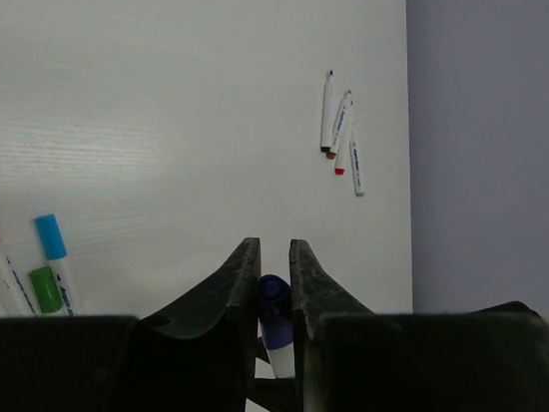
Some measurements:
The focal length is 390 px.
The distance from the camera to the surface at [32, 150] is 26.5 cm.
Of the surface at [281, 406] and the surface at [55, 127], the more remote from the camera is the surface at [55, 127].
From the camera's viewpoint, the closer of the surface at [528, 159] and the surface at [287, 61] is the surface at [287, 61].
